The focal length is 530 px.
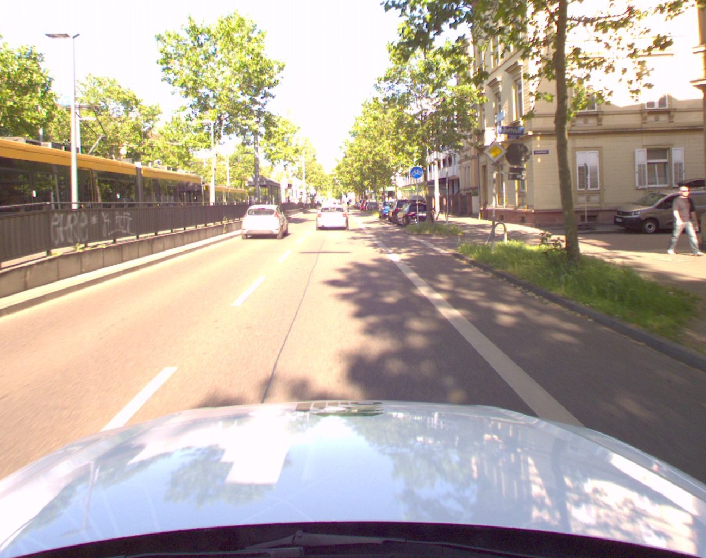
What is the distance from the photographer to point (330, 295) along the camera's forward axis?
8.77 metres

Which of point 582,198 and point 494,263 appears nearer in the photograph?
point 494,263

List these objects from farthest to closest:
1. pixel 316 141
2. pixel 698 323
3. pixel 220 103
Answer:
pixel 316 141 > pixel 220 103 > pixel 698 323

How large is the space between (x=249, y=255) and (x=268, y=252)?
2.95ft

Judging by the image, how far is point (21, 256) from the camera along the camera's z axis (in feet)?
28.0

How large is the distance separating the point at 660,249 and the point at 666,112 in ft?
45.9

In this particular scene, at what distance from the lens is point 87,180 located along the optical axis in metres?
18.3

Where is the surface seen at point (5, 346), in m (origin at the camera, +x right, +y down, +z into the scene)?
(-3.79, 0.71, 5.74)

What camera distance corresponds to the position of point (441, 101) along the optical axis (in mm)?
23779

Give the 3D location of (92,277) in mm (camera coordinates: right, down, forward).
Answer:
(-4943, -32, 9834)

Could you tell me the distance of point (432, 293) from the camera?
29.4ft

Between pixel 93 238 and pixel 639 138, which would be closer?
pixel 93 238

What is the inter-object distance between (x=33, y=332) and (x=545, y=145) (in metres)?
24.4

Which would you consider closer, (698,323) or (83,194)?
(698,323)

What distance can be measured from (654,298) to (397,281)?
172 inches

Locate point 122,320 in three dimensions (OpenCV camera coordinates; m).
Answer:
(-3.08, 0.52, 7.03)

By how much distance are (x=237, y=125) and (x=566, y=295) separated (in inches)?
905

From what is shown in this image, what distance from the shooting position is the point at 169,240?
15699mm

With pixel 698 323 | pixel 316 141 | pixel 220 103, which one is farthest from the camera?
pixel 316 141

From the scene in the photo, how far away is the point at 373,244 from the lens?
18.5 m

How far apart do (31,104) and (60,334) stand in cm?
2340

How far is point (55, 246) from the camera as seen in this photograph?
9.47 m

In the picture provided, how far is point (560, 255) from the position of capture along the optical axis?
34.2ft
